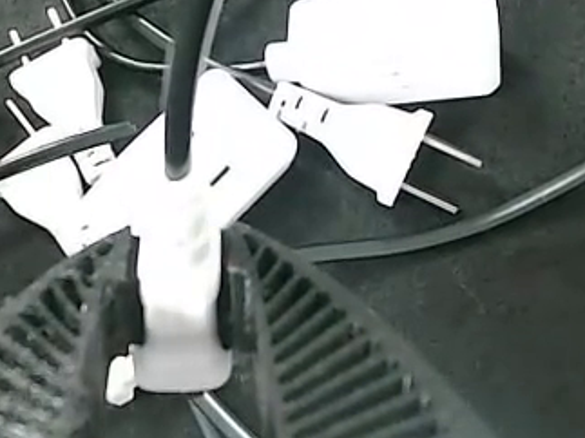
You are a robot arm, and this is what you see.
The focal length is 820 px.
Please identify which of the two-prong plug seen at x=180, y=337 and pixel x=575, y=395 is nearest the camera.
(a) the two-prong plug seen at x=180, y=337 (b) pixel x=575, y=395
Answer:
a
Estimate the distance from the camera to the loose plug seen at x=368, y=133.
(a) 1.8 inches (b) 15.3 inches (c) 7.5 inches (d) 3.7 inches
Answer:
c
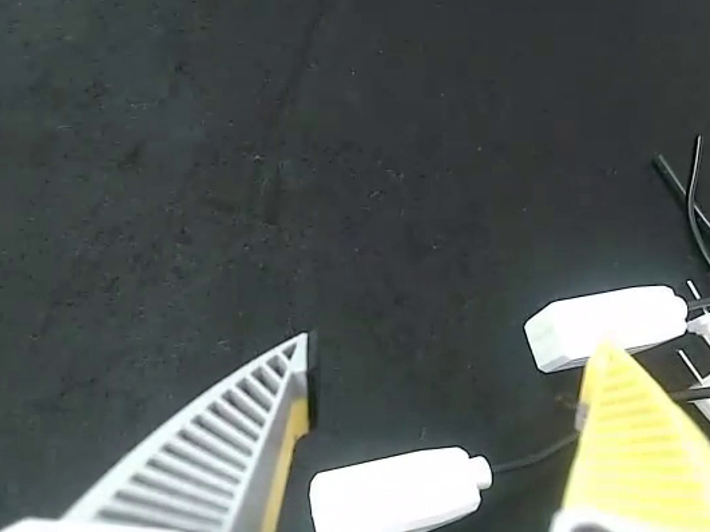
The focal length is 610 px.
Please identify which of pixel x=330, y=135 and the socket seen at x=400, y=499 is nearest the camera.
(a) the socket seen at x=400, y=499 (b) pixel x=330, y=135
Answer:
a
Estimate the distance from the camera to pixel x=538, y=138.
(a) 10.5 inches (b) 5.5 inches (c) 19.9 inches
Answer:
a
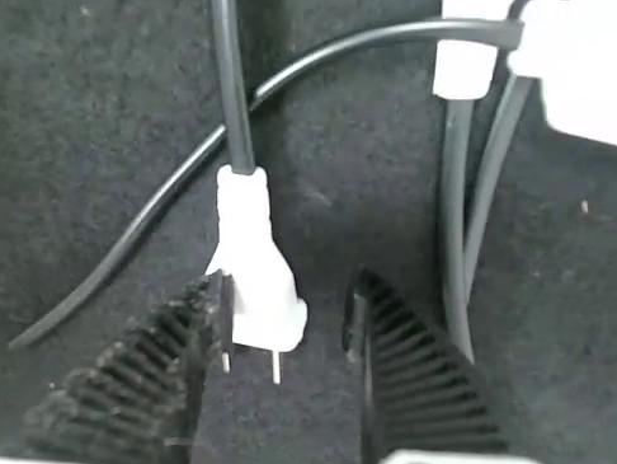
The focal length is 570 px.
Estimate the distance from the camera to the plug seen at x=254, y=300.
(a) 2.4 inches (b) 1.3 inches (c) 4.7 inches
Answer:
c
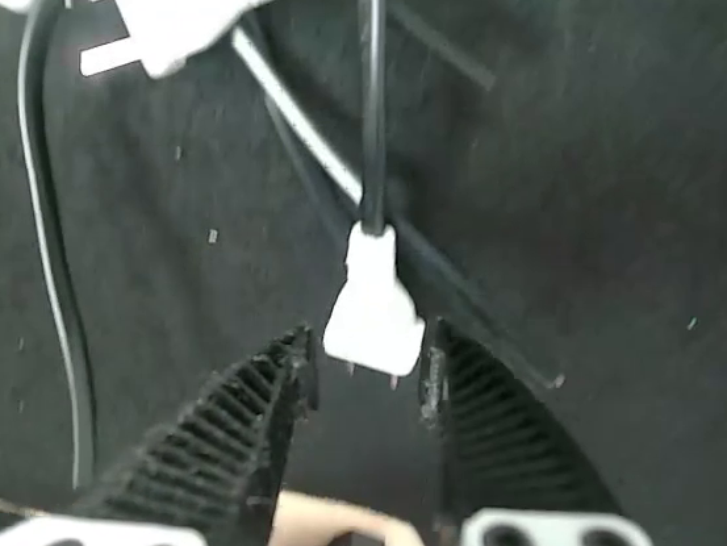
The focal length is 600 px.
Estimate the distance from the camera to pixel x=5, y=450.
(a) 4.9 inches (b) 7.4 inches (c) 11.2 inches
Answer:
b
